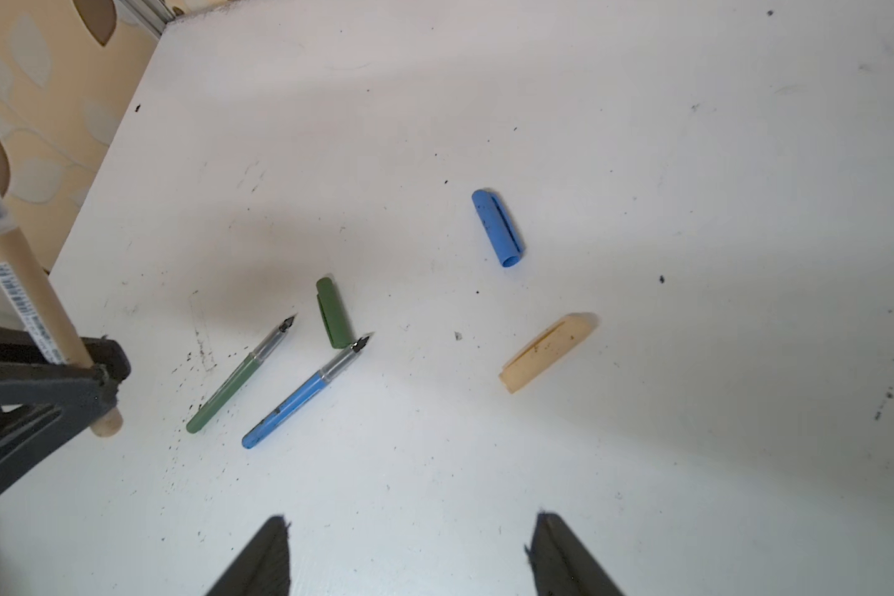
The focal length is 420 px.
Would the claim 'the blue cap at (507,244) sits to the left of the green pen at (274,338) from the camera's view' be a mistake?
yes

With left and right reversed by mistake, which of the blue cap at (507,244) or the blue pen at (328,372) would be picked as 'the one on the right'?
the blue pen

